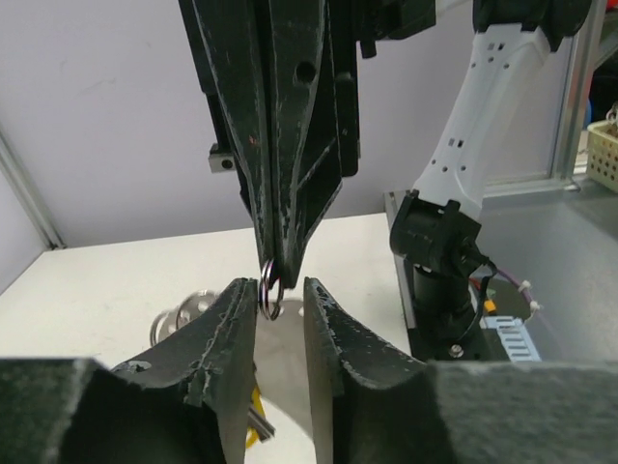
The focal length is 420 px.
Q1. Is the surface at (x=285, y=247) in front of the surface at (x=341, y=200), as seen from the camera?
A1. Yes

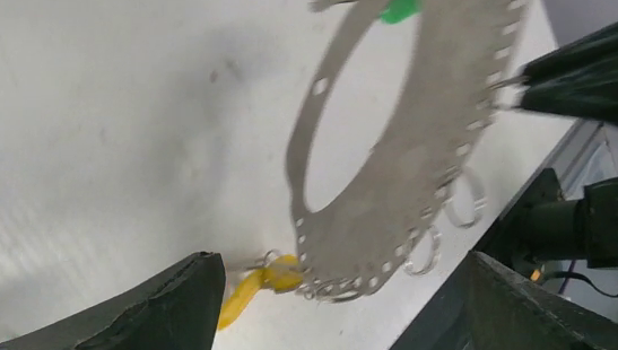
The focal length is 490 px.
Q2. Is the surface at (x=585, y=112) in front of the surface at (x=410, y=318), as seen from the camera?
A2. Yes

